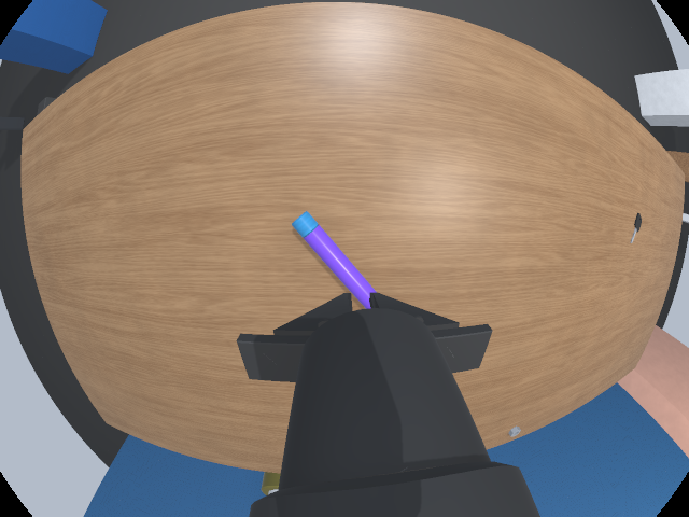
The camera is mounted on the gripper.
please estimate depth for the spot at pixel (93, 222)
Reply in plain English.
=> Depth: 175 millimetres.
Depth to the spot at pixel (80, 238), please. Reply in plain English.
=> Estimated at 179 millimetres.
Please report the distance between the lens and the spot at pixel (336, 237). Reply in plain English.
=> Depth: 194 millimetres.
Depth of the marker at (334, 257) from the viewer? Reply in plain English.
=> Around 183 millimetres.
If I'm looking through this camera, how far away is the spot at pixel (395, 181)? Reply in plain English.
=> The camera is 184 millimetres from the spot at pixel (395, 181).
Range to the spot at pixel (332, 21)? Reply in plain English.
=> Depth: 141 millimetres.
What's the range from the camera to the spot at pixel (106, 173)? Reply in plain English.
=> Approximately 163 millimetres.
